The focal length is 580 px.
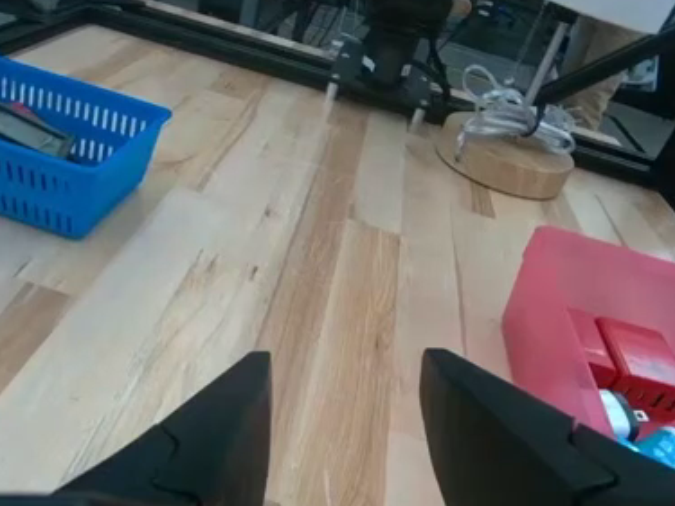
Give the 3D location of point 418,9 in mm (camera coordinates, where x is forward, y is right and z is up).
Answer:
(656, 88, 267)

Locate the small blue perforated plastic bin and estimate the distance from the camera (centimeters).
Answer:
(18,188), 32.0 centimeters

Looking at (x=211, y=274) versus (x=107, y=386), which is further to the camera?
(x=211, y=274)

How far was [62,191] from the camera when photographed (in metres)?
0.317

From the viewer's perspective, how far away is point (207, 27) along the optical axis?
75.1 cm

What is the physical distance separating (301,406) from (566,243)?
20.7cm

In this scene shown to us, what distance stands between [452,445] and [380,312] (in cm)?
27.9

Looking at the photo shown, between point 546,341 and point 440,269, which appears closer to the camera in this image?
point 546,341

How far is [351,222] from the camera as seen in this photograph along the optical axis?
45.8 centimetres

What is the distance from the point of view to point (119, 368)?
27.2 centimetres

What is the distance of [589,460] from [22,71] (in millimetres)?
438

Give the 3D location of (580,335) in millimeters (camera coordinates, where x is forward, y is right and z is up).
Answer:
(399, 162, -56)

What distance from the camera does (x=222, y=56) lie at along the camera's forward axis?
0.713 m

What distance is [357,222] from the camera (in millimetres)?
460

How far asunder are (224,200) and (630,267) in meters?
0.282

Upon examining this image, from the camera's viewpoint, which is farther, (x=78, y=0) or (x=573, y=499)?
(x=78, y=0)

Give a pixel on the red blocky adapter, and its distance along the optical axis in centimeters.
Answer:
(643, 362), 34.3 centimeters

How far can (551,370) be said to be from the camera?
0.305 metres

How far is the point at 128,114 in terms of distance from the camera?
0.399 meters
